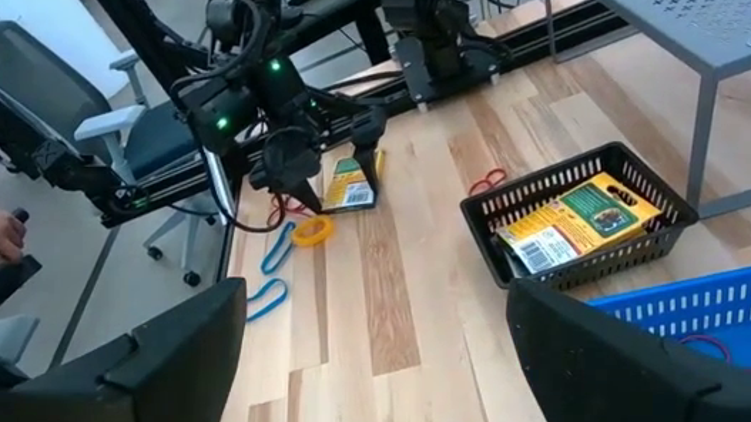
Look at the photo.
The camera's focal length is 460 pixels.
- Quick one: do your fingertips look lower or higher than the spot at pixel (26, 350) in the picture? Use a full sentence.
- The fingertips are higher in the picture.
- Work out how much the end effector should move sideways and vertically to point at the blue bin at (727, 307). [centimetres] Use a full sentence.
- Depth aside, aligning with the blue bin at (727, 307) needs a move of 26.3 centimetres right and 11.5 centimetres down.
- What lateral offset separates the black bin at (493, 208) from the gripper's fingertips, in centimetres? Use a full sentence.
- The horizontal offset in the image from the tool tip to the black bin at (493, 208) is 14.5 centimetres right.
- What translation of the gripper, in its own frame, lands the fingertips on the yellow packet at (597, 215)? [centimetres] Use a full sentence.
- The TCP reaches the yellow packet at (597, 215) after a tool-frame translation of 21.9 centimetres right, 8.4 centimetres down and 28.1 centimetres forward.
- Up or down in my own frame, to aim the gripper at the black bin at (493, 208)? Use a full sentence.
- To aim directly at the black bin at (493, 208), the end effector must shift, in its own frame, down.
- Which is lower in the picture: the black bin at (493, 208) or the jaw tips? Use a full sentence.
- The jaw tips are lower in the picture.
